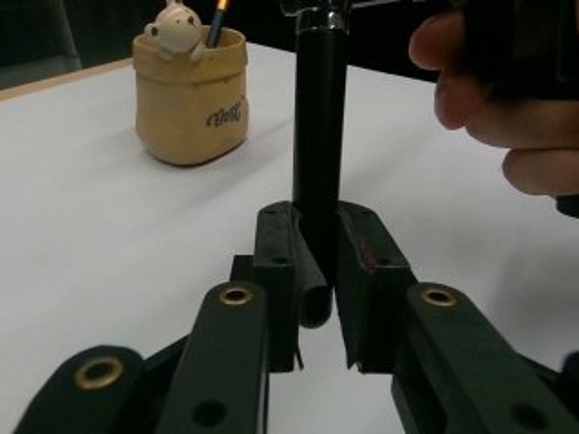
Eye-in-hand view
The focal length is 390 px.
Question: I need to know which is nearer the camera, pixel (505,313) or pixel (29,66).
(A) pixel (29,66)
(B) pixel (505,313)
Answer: B

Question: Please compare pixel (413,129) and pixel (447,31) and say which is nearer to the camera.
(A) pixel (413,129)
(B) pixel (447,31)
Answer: B

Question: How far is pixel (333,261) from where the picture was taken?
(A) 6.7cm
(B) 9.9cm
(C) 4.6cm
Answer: B

